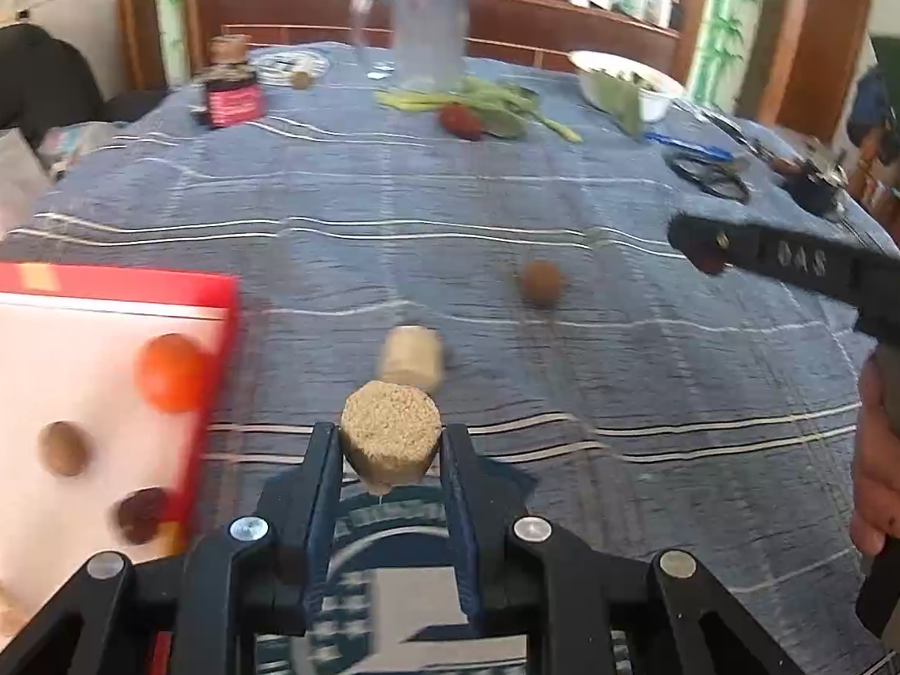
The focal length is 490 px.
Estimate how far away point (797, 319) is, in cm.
25.4
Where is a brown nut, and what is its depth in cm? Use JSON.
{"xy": [65, 449], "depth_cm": 15.0}
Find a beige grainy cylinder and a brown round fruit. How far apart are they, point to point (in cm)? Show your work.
Beige grainy cylinder: at (390, 429), depth ≈ 11.2 cm
Brown round fruit: at (540, 283), depth ≈ 24.3 cm
Offset in the image plane ≈ 8.8 cm
Depth offset = 24.3 - 11.2 = 13.1 cm
Total distance = √(offset in the image plane² + depth offset²) = √(8.8² + 13.1²) = 15.8 cm
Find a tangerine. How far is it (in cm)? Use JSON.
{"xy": [172, 374], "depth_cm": 17.6}
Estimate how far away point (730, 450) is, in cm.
18.5
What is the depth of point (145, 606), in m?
0.060
